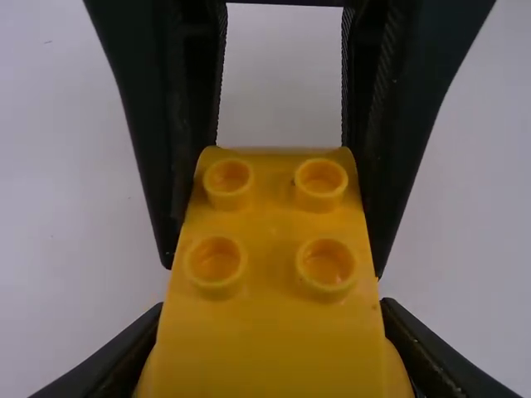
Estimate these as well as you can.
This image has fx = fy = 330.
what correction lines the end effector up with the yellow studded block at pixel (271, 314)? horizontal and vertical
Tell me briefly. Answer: 1 mm left and 32 mm up, roughly.
